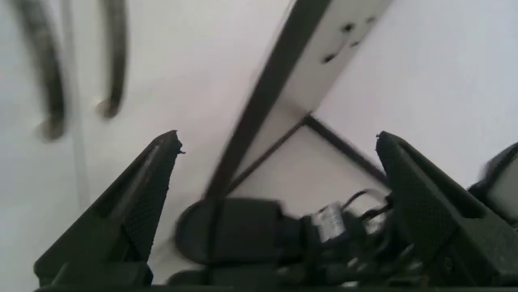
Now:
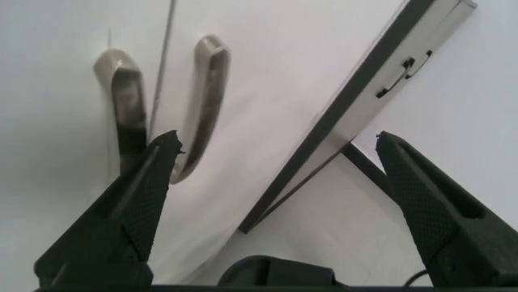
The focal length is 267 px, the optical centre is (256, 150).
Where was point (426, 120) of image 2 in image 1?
[377, 85]
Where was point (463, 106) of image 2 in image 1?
[407, 69]
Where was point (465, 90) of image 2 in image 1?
[408, 53]
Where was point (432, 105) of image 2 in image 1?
[381, 70]
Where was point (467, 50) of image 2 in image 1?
[406, 16]
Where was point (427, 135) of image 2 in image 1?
[380, 98]
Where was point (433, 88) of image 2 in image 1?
[381, 53]
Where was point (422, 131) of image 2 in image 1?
[375, 96]
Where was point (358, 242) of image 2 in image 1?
[326, 204]
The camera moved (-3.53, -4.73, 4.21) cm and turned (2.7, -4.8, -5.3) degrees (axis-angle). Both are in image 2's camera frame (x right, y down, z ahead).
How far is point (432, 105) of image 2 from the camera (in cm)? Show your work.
Same point in image 1: (381, 70)
Lens distortion: small
Without the rotation = (381, 70) rotated by (-2.7, 4.8, 5.3) degrees = (414, 93)
Disparity in x = 414 - 432 = -18 px
Pixels from centre = 414 - 256 = 158 px
Depth = (focal length × move right - pixels from centre × move ahead) / disparity = (267 × (-3.53) - 158 × 4.21) / (-18) = (-942.51 - 665.18) / (-18) = -1607.69 / (-18) = 89.3 cm
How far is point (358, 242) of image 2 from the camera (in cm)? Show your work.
Same point in image 1: (326, 204)
Lens distortion: small
Without the rotation = (326, 204) rotated by (-2.7, 4.8, 5.3) degrees = (345, 226)
Disparity in y = 226 - 242 = -16 px
Pixels from centre = 226 - 150 = 76 px
Depth = (focal length × move down - pixels from centre × move ahead) / disparity = (267 × (-4.73) - 76 × 4.21) / (-16) = (-1262.91 - 319.96) / (-16) = -1582.87 / (-16) = 98.9 cm
